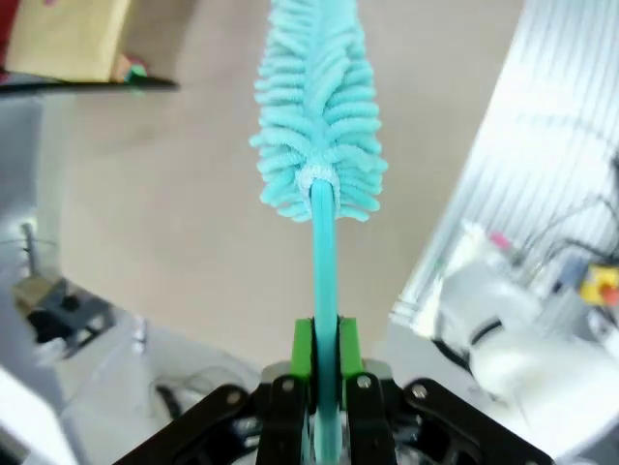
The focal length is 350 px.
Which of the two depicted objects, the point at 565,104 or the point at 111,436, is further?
the point at 111,436

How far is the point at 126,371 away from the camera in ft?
6.242

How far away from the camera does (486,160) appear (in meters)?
0.538

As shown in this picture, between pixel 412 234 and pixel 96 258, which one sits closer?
pixel 412 234

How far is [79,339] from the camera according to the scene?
5.089 ft

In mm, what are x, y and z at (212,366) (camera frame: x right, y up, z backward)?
(-553, -689, -1762)

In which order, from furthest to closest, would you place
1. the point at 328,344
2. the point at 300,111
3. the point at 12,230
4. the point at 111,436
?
the point at 111,436
the point at 12,230
the point at 300,111
the point at 328,344

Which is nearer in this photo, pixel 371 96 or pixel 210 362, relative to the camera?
pixel 371 96

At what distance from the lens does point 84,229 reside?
1.712 ft

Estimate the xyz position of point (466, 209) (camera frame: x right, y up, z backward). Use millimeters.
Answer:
(265, 51, -573)

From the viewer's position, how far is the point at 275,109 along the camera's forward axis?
156 millimetres

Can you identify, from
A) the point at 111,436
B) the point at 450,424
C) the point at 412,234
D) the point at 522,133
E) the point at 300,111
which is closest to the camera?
the point at 450,424

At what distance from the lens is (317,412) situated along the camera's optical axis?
125 mm

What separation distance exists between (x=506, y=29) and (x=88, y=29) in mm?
481

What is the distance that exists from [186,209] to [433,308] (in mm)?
480

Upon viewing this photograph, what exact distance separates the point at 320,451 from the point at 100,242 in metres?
0.554

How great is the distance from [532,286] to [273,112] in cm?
60.1

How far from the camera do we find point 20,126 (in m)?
1.415

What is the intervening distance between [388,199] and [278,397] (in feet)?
1.240

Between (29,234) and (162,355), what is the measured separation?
1.155 metres

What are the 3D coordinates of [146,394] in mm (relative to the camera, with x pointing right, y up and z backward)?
(-1099, -1016, -1959)

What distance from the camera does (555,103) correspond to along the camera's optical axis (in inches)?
18.88

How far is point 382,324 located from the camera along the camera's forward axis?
1.697 feet
